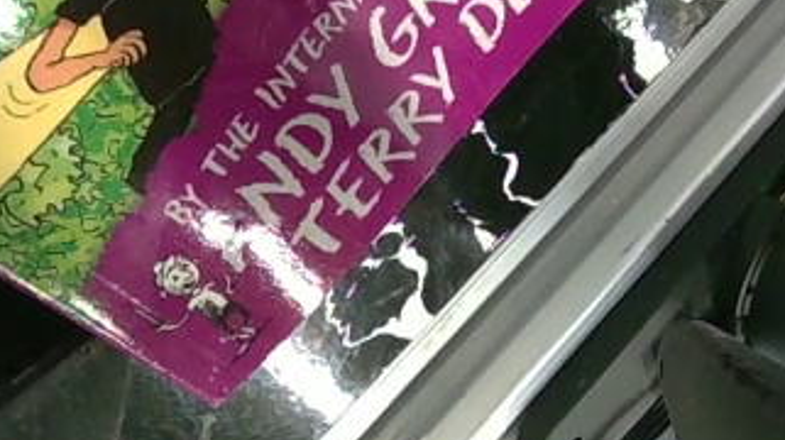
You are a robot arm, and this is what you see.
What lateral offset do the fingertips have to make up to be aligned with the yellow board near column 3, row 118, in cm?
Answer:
left by 4.2
